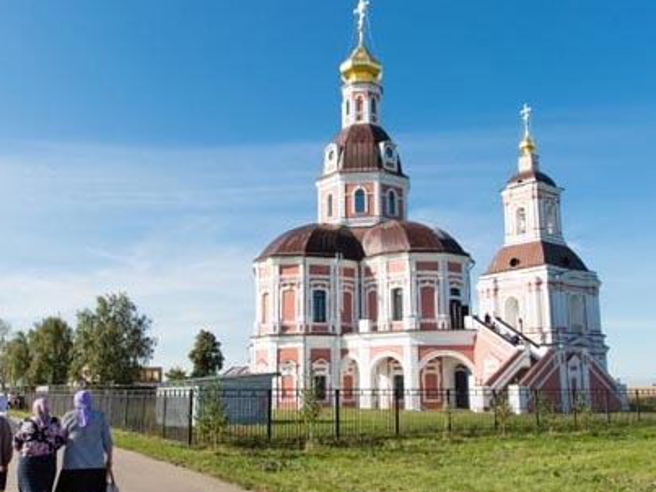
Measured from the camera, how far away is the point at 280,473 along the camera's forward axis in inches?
540

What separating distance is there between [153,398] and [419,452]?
8.64 m

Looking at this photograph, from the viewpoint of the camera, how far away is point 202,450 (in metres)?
17.3

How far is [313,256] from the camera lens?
44.3m

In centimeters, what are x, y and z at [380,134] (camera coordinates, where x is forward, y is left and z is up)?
(5146, -356, 760)

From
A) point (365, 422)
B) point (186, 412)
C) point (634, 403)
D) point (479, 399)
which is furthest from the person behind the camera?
point (479, 399)

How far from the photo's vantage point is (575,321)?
170 ft

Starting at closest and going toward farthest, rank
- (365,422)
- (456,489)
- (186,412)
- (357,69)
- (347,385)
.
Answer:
(456,489), (186,412), (365,422), (347,385), (357,69)

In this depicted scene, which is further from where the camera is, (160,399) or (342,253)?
(342,253)

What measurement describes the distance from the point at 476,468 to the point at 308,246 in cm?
3075

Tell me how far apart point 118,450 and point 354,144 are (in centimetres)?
3522

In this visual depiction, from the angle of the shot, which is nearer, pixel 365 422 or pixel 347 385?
pixel 365 422

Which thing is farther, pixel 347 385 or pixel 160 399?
pixel 347 385

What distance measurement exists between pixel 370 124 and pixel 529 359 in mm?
21080

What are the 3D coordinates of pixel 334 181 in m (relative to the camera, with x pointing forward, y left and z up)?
(50.01, -0.44, 4.26)

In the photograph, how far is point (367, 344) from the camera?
43.1m

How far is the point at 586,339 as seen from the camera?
51034 millimetres

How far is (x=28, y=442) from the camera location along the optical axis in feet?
27.1

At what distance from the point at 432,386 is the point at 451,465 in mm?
27495

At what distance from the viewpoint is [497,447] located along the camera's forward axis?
1823 cm

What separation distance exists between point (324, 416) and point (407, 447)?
35.0 ft

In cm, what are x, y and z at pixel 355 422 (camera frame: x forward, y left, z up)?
(2240, -82, -521)

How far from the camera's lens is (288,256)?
44.3 metres
